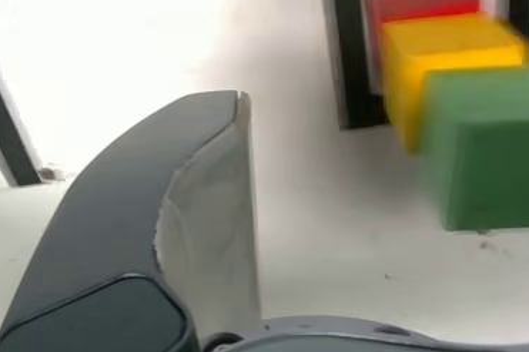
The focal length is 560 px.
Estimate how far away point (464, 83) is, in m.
0.179
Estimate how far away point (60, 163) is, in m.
0.309
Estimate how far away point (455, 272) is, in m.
0.341
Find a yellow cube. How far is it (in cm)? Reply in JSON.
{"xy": [452, 42], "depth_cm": 19.7}
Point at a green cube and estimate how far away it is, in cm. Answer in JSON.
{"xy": [509, 133], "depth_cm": 16.0}
